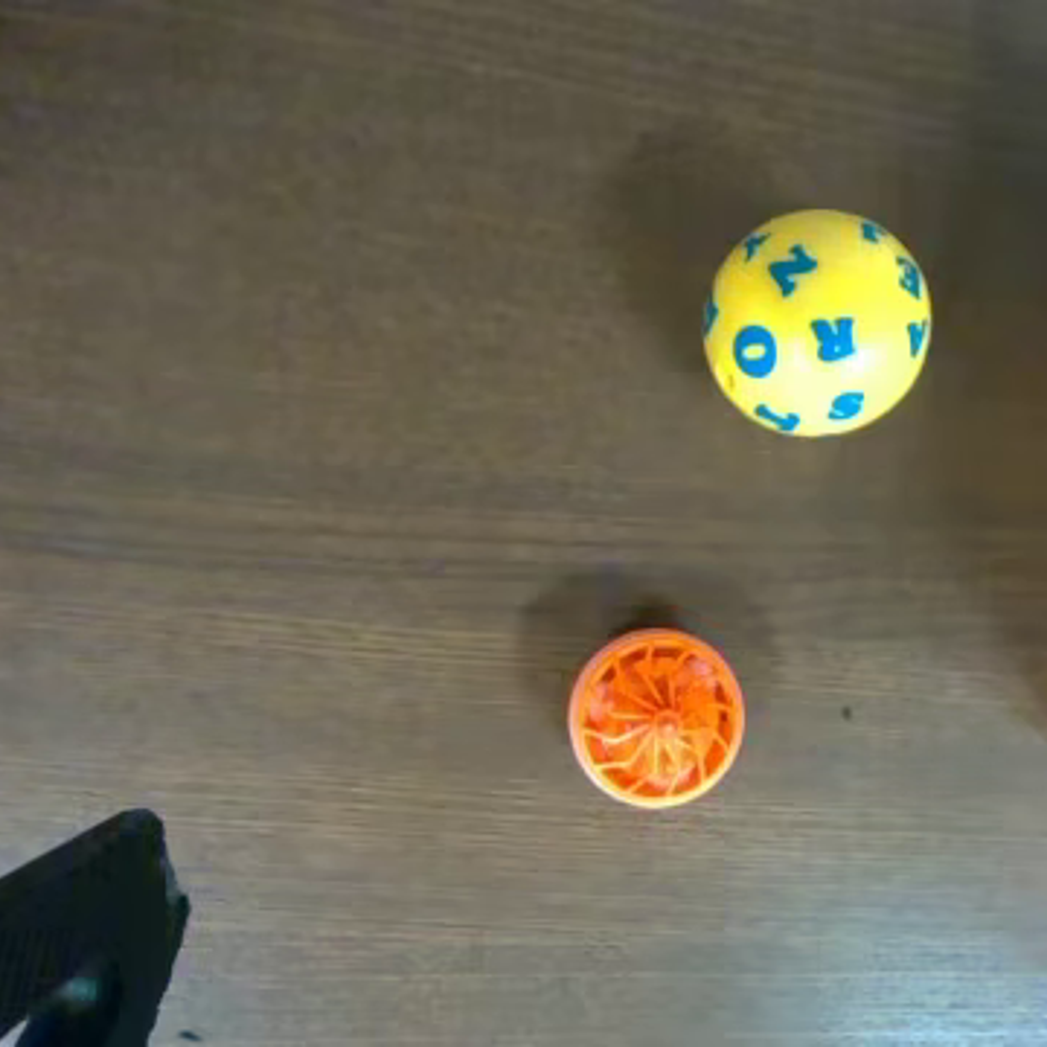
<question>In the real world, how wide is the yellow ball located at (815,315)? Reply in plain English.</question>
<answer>Around 6.2 centimetres, I'd say.</answer>
